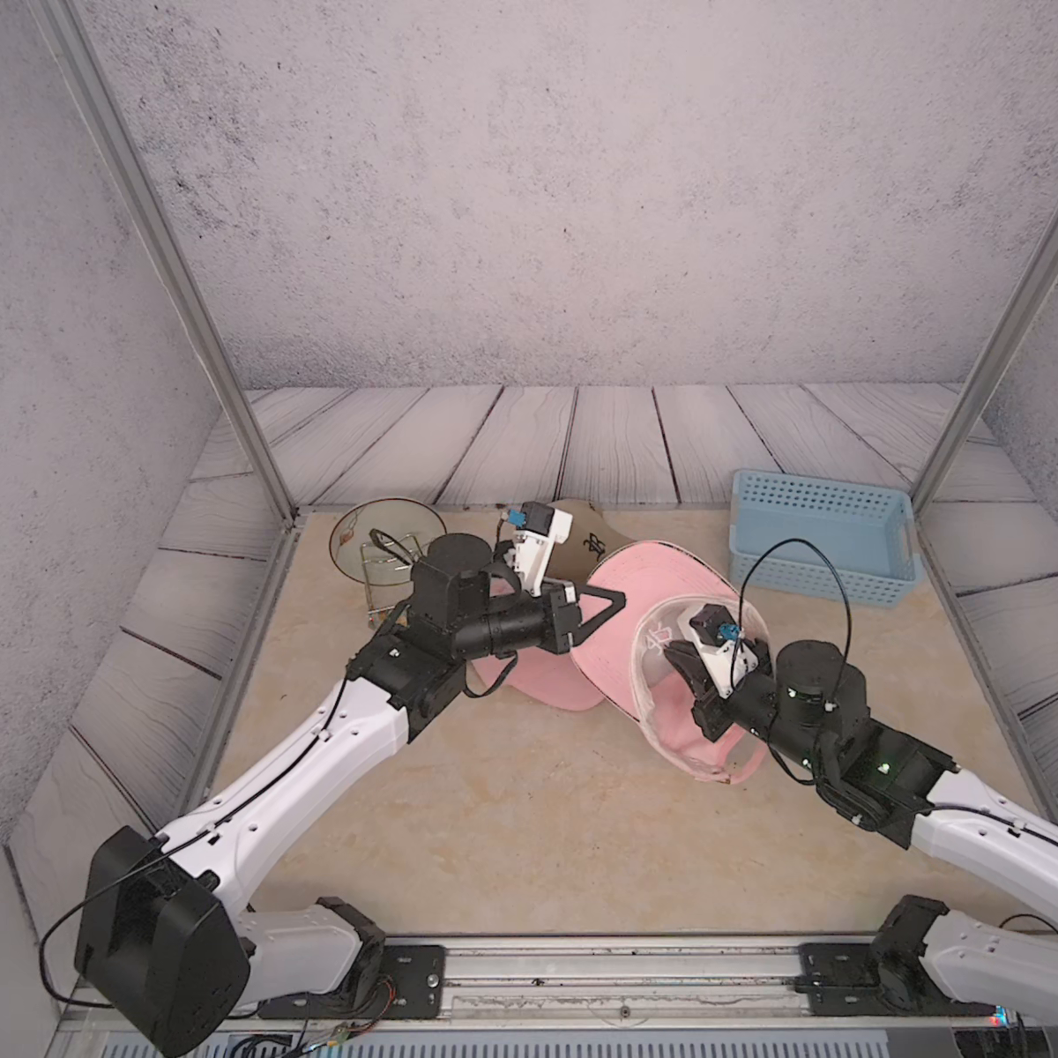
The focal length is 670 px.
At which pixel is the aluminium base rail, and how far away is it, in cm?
(409, 996), 73.3 cm
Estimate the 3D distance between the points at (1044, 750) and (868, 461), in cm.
52.9
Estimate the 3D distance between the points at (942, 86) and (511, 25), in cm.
50.0
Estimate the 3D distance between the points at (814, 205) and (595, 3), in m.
0.36
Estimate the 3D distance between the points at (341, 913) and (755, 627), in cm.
52.0
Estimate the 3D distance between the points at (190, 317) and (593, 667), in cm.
77.3
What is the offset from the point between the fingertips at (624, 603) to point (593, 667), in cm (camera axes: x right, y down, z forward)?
-3.3, 6.6, -1.0
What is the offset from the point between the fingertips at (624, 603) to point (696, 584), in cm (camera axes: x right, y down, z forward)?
7.5, -2.0, -0.3
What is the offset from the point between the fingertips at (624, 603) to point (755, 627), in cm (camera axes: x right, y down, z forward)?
14.6, 2.8, 3.2
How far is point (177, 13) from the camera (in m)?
0.72
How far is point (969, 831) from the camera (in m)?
0.50
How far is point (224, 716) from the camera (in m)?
1.00
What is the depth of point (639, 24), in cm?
73.3
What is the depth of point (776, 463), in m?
1.20
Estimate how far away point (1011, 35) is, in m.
0.74
